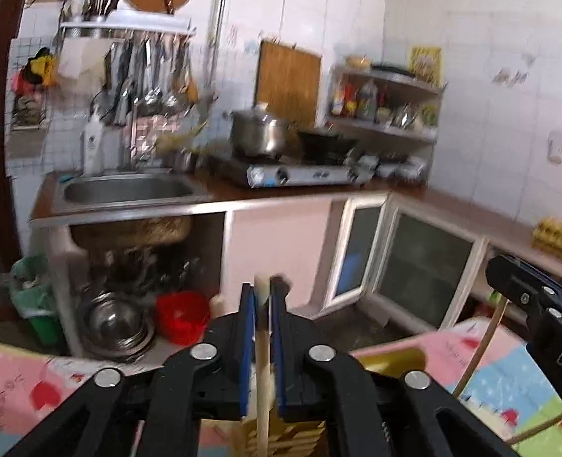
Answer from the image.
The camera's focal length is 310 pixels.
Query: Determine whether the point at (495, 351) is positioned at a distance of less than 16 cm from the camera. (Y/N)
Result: N
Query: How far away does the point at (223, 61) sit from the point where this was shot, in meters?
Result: 1.316 m
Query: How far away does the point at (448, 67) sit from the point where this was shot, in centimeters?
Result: 159.6 cm
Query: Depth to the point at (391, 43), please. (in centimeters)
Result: 187.7 cm
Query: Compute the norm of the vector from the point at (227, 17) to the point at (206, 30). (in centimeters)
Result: 13.6 cm
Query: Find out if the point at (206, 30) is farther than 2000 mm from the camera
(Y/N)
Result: N
